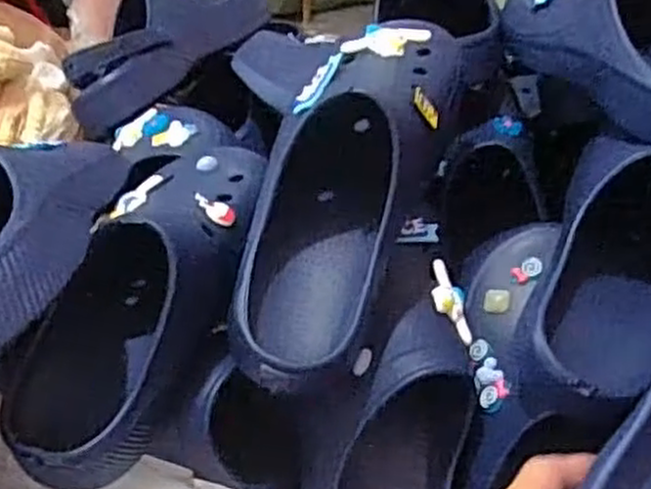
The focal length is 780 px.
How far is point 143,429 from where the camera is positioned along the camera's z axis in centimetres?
46.6

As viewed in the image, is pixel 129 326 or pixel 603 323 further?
pixel 129 326

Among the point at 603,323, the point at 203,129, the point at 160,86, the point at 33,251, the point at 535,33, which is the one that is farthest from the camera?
the point at 160,86

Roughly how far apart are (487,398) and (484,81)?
324 millimetres

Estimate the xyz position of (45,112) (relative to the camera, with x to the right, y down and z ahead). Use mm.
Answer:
(-290, -136, 816)

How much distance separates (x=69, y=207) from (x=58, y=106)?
41.2 centimetres

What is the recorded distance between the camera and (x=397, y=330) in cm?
50.9

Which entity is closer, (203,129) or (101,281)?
(101,281)

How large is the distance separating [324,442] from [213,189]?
0.630ft

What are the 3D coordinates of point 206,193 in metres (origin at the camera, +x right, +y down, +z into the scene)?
(-0.083, -0.036, 0.550)

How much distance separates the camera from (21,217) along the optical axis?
0.430 meters

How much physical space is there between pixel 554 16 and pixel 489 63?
4.06 inches

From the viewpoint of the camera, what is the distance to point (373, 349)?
502 millimetres

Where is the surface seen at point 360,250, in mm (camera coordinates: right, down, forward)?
(23, 4, 509)

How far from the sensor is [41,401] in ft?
1.608

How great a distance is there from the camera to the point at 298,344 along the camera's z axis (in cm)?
46.6

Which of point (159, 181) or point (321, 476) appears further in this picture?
point (159, 181)

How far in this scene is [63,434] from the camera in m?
0.501

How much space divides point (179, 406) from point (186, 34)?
477 millimetres

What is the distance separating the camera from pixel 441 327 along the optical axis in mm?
517

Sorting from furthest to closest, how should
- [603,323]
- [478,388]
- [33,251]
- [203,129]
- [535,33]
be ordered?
[203,129] → [535,33] → [478,388] → [603,323] → [33,251]

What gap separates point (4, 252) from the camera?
405mm

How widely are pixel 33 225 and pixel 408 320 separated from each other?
23.9cm
